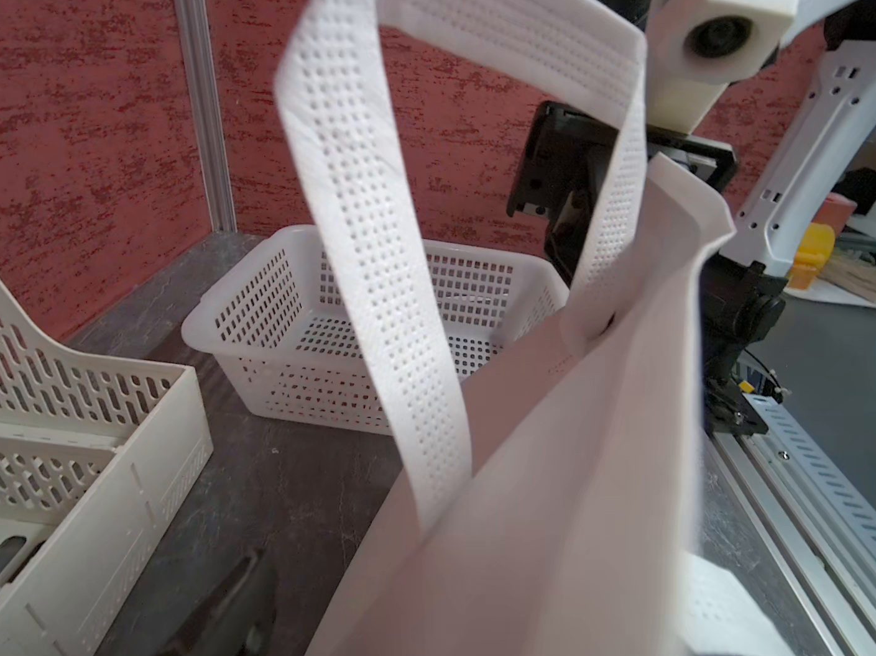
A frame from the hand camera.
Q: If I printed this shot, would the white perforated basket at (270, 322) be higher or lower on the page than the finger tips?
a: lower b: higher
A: b: higher
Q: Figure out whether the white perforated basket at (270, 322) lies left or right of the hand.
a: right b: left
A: b: left
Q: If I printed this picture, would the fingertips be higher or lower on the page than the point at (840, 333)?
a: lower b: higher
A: a: lower
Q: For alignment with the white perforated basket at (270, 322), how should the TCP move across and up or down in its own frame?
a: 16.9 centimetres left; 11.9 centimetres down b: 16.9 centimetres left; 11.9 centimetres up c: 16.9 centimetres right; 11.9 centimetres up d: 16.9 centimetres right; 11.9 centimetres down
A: a: 16.9 centimetres left; 11.9 centimetres down
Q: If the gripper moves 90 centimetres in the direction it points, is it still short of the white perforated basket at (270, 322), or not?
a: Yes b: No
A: b: No
